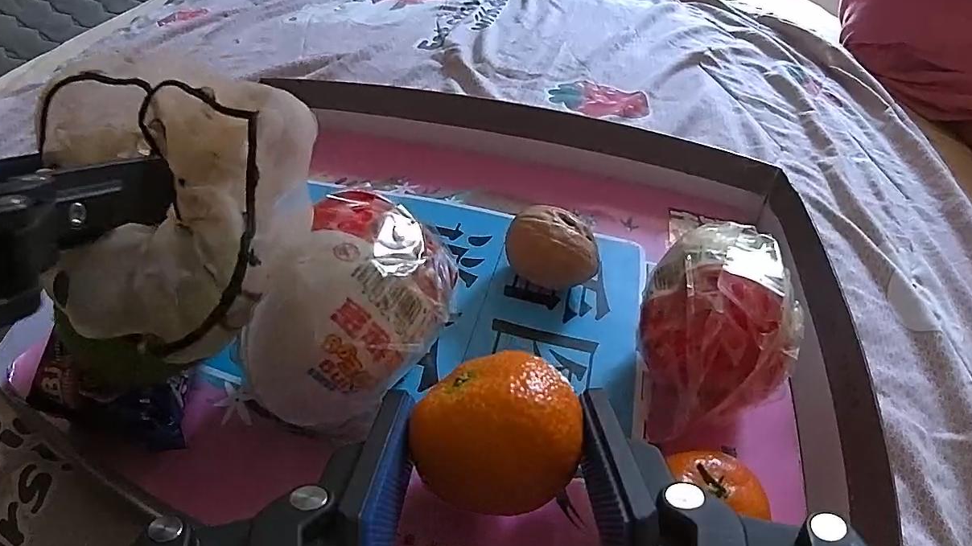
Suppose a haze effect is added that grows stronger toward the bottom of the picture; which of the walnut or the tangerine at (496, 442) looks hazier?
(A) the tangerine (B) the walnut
(A)
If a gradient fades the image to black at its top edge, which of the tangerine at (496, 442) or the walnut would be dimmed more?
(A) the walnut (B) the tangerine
(A)
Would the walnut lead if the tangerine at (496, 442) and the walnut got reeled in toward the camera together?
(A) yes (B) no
(B)
